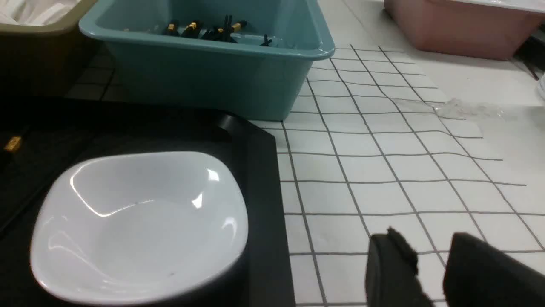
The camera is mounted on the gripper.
Given the pink tub at <460, 30> and the white dish at <141, 226>, the farther one from the lens is the pink tub.
The estimated distance from the pink tub at <460, 30> to the white dish at <141, 226> is 55.1 cm.
The actual distance between point <238, 240> and point <325, 79> is close to 32.0 cm.
A straight line from point <55, 70> to point <30, 167> would be 11.4 cm long.
Between point <74, 227> and point <326, 33>, the distance is 27.2 cm.
The range from the camera to point <238, 240> is 24.3 cm.
Along the viewing axis, point <55, 70> lies beyond point <168, 187> by 8.1 cm.
Measured from the camera, the closer of point <326, 33> and point <74, 227> is point <74, 227>.
